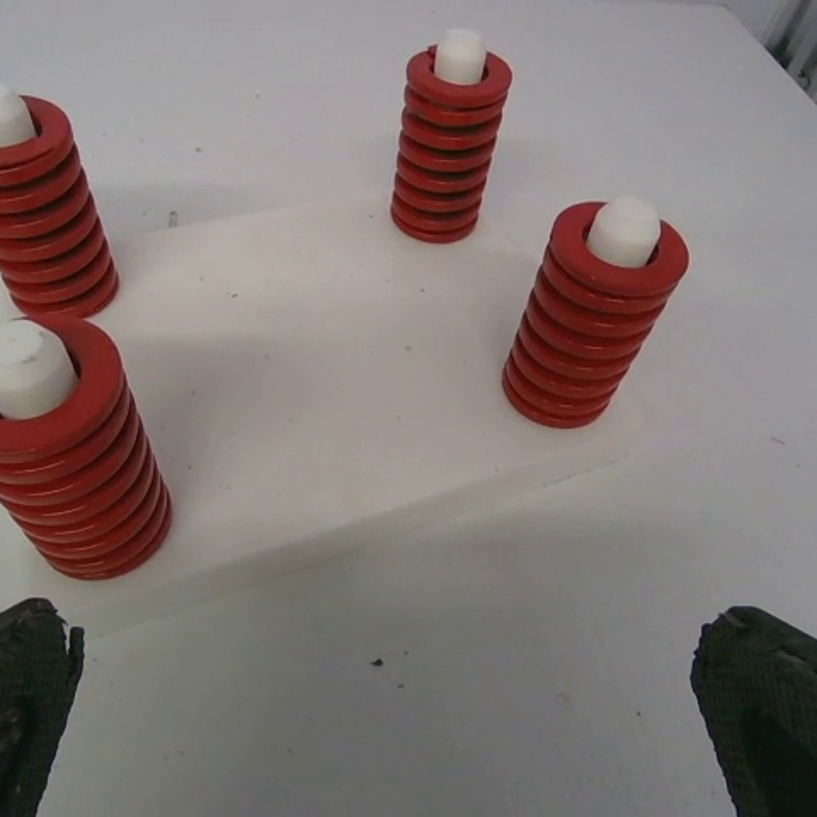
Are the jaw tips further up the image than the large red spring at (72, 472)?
no
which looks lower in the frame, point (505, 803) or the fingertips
point (505, 803)
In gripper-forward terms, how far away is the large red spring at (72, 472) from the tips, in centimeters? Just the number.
3
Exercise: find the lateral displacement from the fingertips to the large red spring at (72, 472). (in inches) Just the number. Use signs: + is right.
-2
